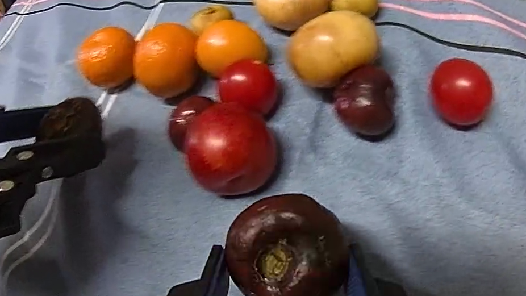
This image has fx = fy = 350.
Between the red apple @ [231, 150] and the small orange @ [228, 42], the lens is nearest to the red apple.
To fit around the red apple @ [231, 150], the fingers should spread 4.0 centimetres.
